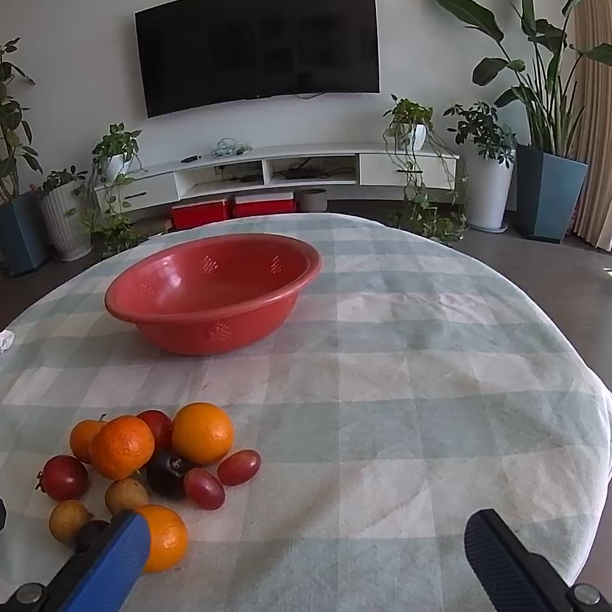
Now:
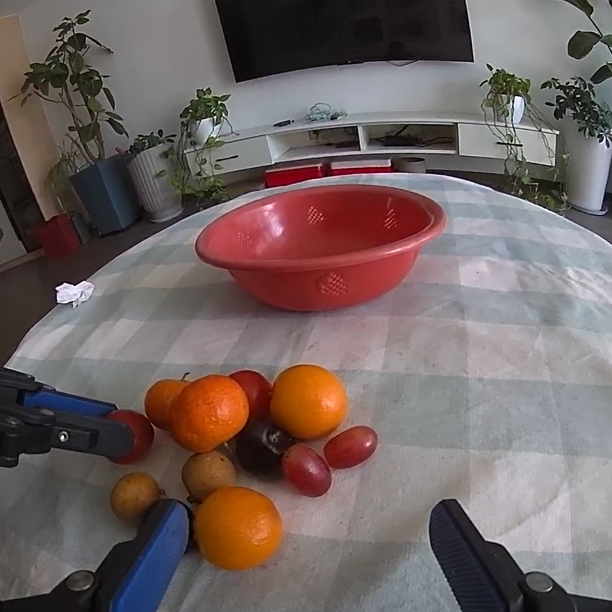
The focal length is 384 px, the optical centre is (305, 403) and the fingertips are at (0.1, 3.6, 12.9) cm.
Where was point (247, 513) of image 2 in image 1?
[157, 524]
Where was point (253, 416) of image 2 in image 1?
[158, 447]
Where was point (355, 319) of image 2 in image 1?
[241, 359]
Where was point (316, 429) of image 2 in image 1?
[209, 455]
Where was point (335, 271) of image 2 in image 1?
[222, 321]
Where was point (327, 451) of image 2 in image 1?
[220, 472]
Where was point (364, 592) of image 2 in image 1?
[257, 580]
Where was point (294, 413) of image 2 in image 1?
[190, 443]
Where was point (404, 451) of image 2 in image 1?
[283, 468]
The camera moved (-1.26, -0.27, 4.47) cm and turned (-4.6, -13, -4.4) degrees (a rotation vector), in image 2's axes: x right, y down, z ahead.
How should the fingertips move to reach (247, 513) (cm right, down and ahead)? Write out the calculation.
In image 1: (157, 524)
Lens distortion: too large to triangulate
Depth by eye: about 14.7 cm
Right of the camera: about -2.3 cm
Down from the camera: about 4.4 cm
Offset = (right, down, depth) - fingertips = (-2.3, 4.4, 14.7) - (0.1, 3.6, 12.9) = (-2.4, 0.8, 1.8) cm
Would the fingertips close on that exact spot? no
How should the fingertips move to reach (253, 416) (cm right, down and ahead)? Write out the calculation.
In image 1: (158, 447)
Lens distortion: small
Corrected for the turn = (158, 447) rotated by (4.6, 13, 4.4) degrees = (250, 407)
Disparity in y = 407 - 416 = -9 px, too small to triangulate
Depth by eye: about 19.4 cm
Right of the camera = (x - centre x) * depth / focal length = (253 - 305) * 19.4 / 384 = -2.6 cm
Down from the camera = (y - centre y) * depth / focal length = (416 - 403) * 19.4 / 384 = 0.7 cm
Offset = (right, down, depth) - fingertips = (-2.6, 0.7, 19.4) - (0.1, 3.6, 12.9) = (-2.7, -2.9, 6.5) cm
Would the fingertips close on that exact spot? no
